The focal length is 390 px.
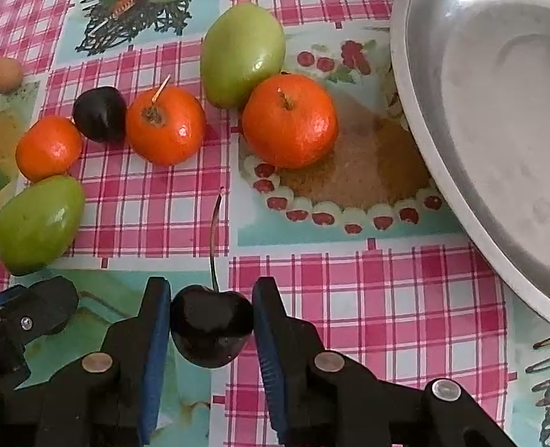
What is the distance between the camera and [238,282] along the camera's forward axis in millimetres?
166

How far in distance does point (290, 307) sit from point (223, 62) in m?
0.11

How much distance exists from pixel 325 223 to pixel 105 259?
10.4cm

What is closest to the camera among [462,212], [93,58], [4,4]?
[462,212]

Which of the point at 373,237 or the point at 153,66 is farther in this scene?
the point at 153,66

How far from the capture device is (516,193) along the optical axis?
0.529ft

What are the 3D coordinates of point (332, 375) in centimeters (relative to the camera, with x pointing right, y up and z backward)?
(1.3, -3.1, -7.6)

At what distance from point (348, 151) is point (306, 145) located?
33 millimetres

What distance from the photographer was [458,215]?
130 millimetres

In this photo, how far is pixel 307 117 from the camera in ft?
0.49

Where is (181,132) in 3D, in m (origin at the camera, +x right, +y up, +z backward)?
(-0.039, 0.039, -0.161)

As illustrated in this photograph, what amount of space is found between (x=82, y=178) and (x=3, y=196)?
0.06 m

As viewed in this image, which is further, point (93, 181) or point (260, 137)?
point (93, 181)

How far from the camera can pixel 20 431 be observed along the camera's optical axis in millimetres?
56

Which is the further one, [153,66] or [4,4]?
[4,4]

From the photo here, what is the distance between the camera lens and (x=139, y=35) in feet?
0.69

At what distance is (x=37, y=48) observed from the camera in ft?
0.73

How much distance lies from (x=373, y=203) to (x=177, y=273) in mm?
92

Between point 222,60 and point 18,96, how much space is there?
0.16 metres

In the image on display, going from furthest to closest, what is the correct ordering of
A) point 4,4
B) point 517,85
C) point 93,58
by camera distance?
point 4,4, point 93,58, point 517,85

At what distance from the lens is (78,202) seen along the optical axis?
0.16 metres

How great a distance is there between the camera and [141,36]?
8.22 inches

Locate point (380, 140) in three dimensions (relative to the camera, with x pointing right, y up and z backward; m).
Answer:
(0.050, 0.038, -0.176)
